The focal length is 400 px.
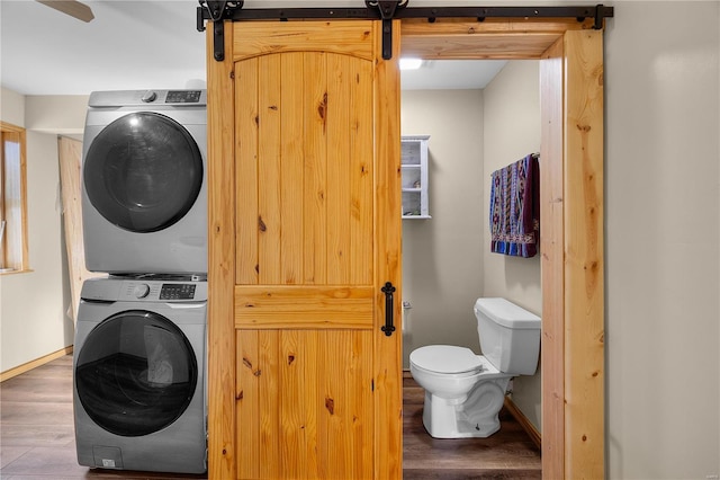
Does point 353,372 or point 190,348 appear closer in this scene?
point 353,372

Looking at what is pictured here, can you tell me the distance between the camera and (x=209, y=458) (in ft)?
5.18

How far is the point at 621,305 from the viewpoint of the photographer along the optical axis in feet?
4.86

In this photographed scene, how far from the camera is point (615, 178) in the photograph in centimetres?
150

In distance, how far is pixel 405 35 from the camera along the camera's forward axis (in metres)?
1.60

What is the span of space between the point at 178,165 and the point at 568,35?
1.80 meters

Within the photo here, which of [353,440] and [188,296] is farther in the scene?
[188,296]

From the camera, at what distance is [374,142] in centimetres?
157

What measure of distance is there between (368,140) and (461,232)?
6.18ft

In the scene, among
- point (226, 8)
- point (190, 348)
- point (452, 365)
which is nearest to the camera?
point (226, 8)

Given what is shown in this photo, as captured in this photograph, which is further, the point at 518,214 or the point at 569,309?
the point at 518,214

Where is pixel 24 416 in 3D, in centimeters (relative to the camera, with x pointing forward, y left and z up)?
(260, 220, -115)

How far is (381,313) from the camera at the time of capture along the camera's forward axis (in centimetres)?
158

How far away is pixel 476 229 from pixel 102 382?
2687 millimetres

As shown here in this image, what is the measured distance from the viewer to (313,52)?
62.1 inches

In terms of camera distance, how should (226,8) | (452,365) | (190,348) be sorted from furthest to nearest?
1. (452,365)
2. (190,348)
3. (226,8)

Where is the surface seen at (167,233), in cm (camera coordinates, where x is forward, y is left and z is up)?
(195, 95, 3)

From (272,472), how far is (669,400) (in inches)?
56.4

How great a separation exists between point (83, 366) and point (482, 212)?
9.23ft

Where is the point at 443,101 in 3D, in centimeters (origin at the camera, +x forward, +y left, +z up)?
(326, -69, 113)

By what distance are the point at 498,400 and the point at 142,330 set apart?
6.67 feet

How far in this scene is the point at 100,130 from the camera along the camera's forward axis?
1991mm

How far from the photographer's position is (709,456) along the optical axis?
3.65ft
